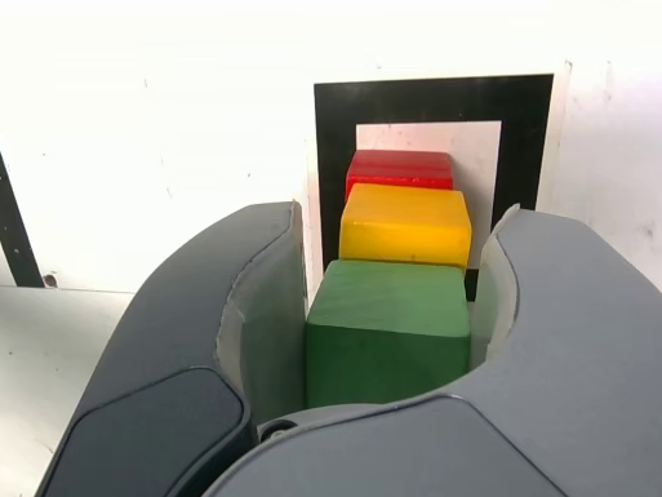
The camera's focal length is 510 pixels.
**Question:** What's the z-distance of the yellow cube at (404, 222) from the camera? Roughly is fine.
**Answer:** Roughly 16 cm

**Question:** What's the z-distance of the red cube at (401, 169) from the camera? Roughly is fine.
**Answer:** Roughly 20 cm

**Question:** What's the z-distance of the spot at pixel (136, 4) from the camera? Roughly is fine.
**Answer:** Roughly 21 cm

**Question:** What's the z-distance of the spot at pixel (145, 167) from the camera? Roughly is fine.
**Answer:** Roughly 25 cm

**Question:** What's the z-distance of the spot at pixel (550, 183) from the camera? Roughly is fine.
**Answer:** Roughly 23 cm

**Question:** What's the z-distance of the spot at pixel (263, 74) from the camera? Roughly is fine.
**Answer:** Roughly 22 cm

